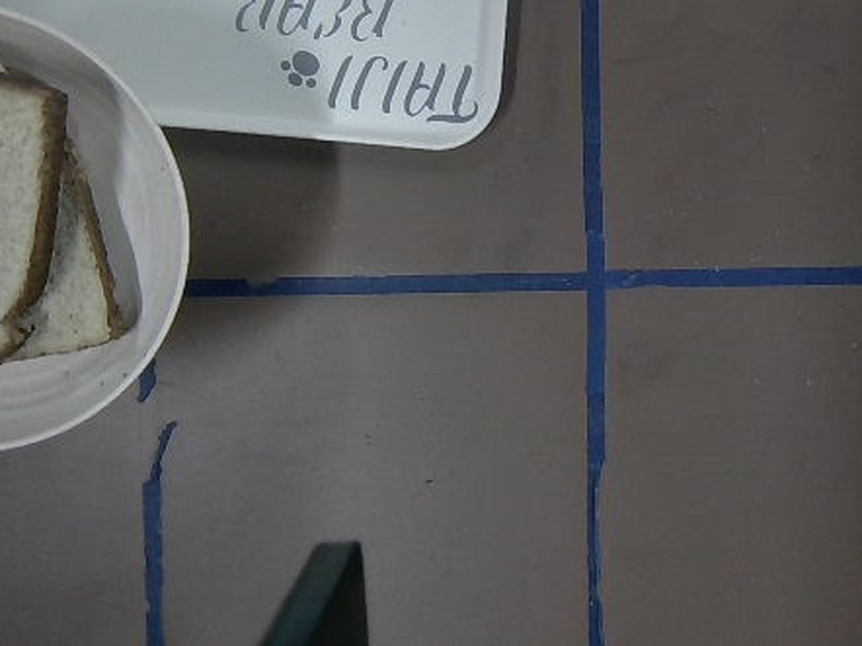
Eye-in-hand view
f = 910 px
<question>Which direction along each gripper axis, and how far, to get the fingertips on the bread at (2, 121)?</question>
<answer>26.1 centimetres to the left, 7.9 centimetres up and 24.7 centimetres forward</answer>
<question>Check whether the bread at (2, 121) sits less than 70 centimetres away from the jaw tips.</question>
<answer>yes</answer>
